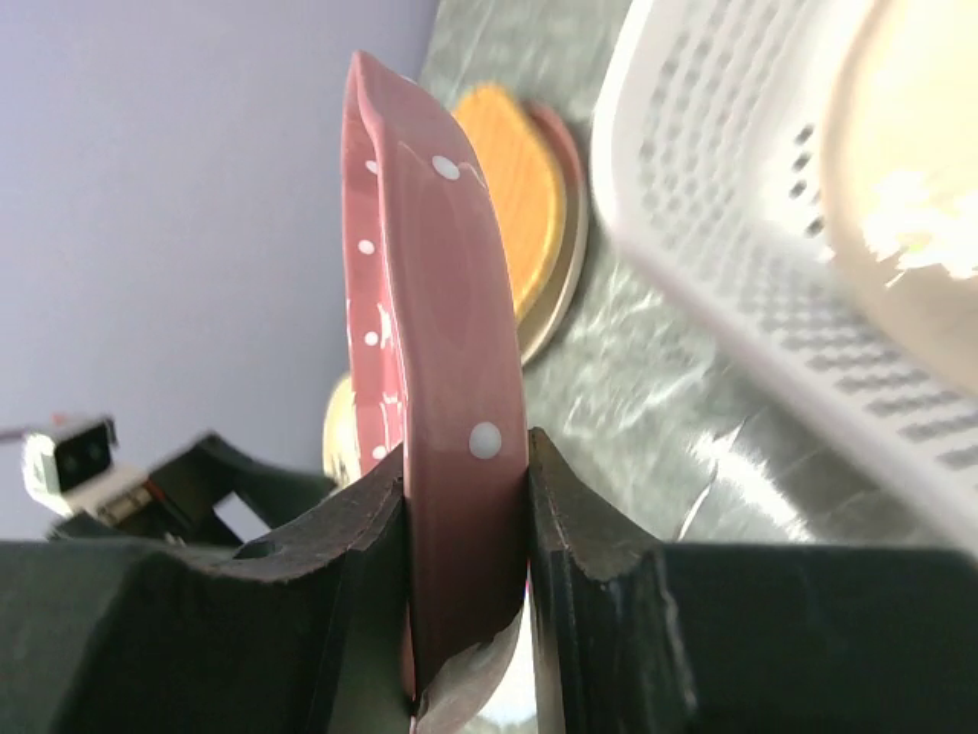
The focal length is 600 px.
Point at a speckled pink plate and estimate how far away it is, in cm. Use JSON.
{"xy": [430, 302], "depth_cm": 10.5}
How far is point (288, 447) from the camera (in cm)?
80.2
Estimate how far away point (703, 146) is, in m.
0.28
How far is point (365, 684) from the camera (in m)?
0.07
